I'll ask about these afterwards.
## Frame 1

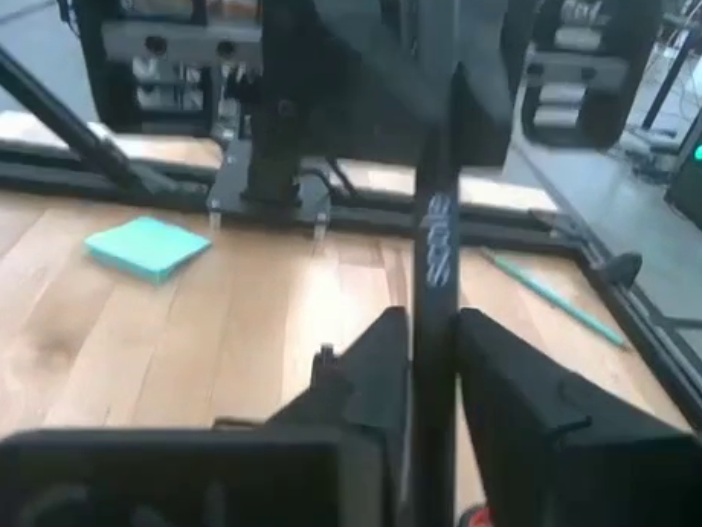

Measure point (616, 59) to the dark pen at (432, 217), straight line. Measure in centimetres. 12.0
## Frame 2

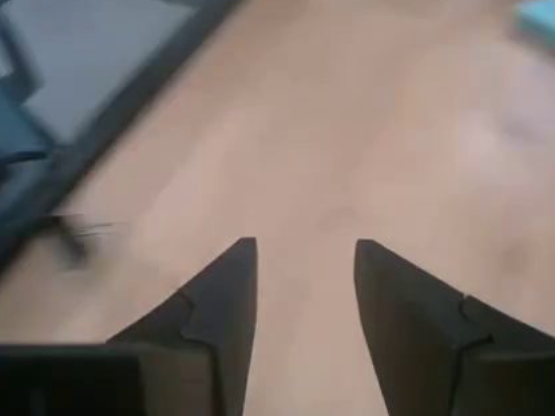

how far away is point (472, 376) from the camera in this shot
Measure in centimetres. 5.6
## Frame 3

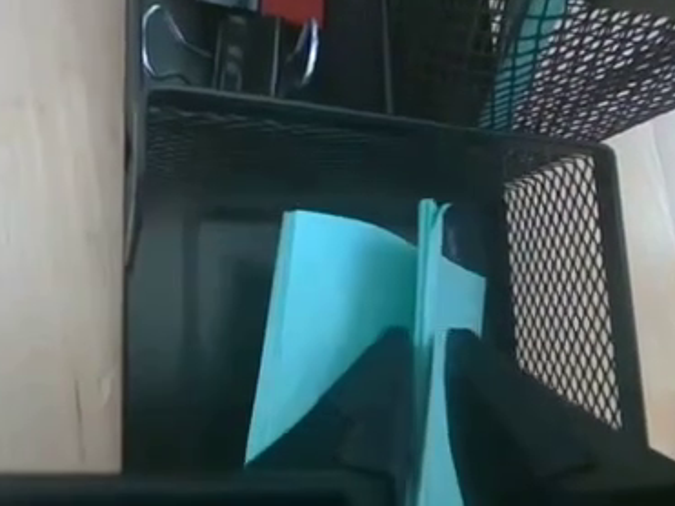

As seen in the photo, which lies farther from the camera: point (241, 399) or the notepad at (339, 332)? point (241, 399)
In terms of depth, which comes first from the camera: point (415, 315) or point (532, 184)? point (415, 315)
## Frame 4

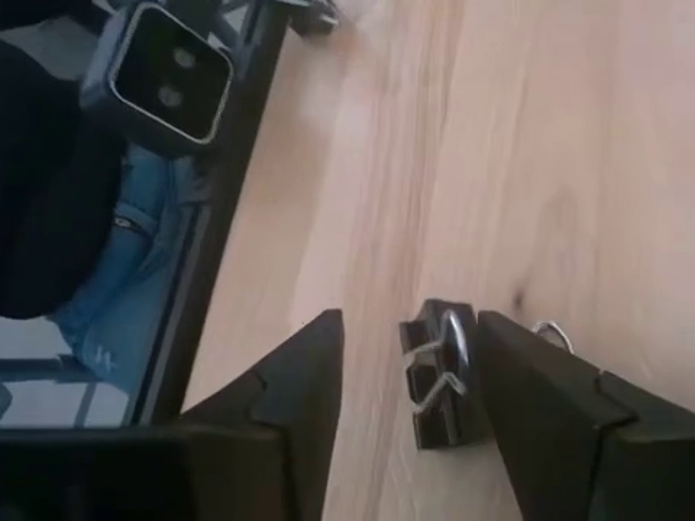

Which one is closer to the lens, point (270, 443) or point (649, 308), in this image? point (270, 443)
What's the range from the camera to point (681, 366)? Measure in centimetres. 8.8
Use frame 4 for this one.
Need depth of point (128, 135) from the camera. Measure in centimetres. 18.2
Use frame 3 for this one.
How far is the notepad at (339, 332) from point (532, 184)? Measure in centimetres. 7.4
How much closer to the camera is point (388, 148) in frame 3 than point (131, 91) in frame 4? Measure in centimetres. 4.3
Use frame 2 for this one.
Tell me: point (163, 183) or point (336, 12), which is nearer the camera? point (163, 183)
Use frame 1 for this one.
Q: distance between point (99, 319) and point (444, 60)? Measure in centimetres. 36.1
